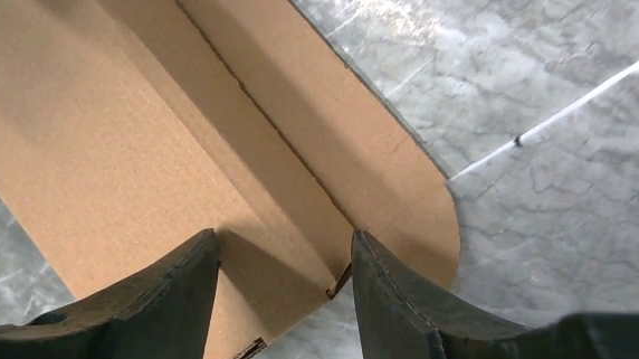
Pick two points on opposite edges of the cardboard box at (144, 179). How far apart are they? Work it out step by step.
True size: about 14.6 cm
Opposite edges: (51, 264), (312, 27)
Apparent size = sqrt((312 - 51)^2 + (264 - 27)^2) = 353 px
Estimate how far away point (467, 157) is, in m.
0.167
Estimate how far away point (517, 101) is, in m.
0.157
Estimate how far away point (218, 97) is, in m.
0.166
